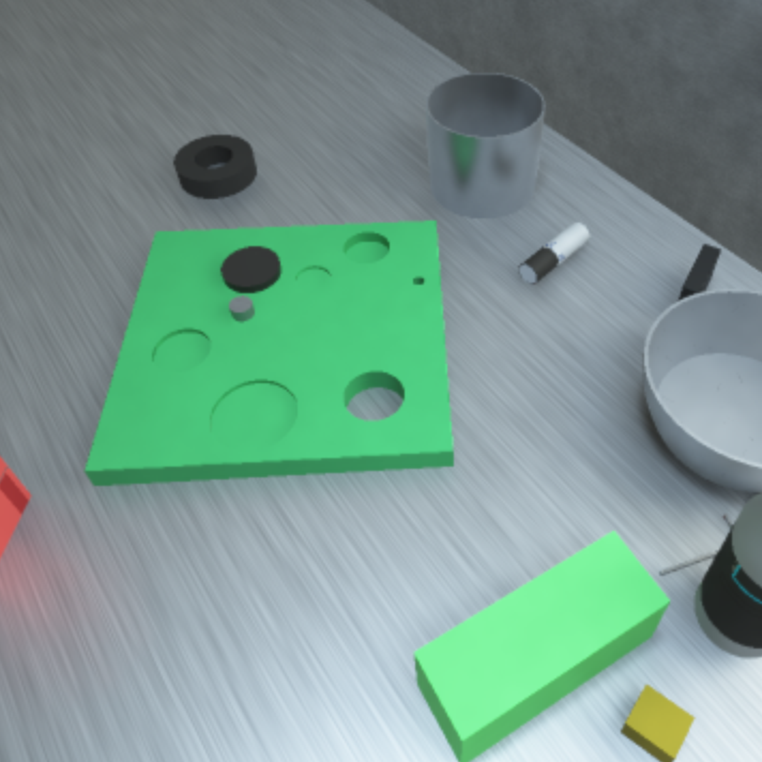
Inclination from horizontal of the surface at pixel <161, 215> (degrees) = 0
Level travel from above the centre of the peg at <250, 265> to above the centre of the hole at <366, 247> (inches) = 3
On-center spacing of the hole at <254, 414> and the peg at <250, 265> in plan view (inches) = 5
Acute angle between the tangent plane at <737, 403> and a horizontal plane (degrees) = 0
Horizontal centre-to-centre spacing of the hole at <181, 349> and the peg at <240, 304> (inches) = 2
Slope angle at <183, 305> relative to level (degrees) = 0
